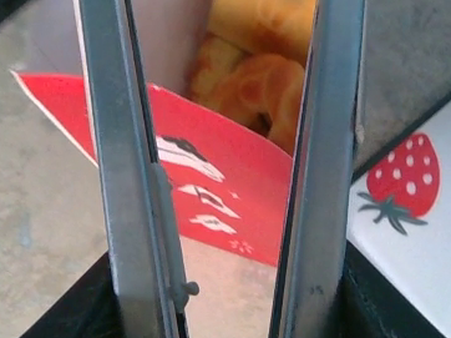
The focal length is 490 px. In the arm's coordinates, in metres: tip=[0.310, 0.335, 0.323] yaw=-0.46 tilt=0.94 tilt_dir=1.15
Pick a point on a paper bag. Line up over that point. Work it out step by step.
Paper bag: at (211, 162)
Spot straight below the gripper: (258, 317)
Offset right in the image ≈ -0.014 m
Offset up in the image ≈ 0.056 m
Image right, in the arm's axes = (cos(yaw), sin(yaw)) = (cos(-0.46), sin(-0.46)) = (0.896, -0.444)
Image up, in the arm's axes = (-sin(yaw), cos(yaw)) = (0.444, 0.896)
Move = offset right × image right + offset up × image up = -0.014 × (0.896, -0.444) + 0.056 × (0.444, 0.896) = (0.012, 0.056) m
Goal = tip + move = (0.310, 0.335) + (0.012, 0.056) = (0.322, 0.391) m
Length of the move = √(0.012² + 0.056²) = 0.057 m
Lined up before the move (within 0.02 m)? 0.057 ≥ 0.02, so no
